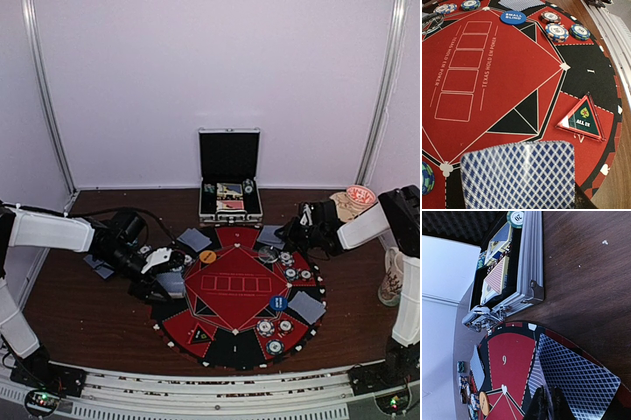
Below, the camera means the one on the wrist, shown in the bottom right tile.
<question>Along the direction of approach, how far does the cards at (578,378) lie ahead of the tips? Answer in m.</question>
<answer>0.012 m.</answer>
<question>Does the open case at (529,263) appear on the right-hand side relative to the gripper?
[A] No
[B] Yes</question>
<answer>A</answer>
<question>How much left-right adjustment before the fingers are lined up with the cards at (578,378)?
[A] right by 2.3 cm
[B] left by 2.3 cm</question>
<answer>A</answer>
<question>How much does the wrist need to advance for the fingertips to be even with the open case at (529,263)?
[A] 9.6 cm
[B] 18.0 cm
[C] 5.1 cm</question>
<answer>A</answer>
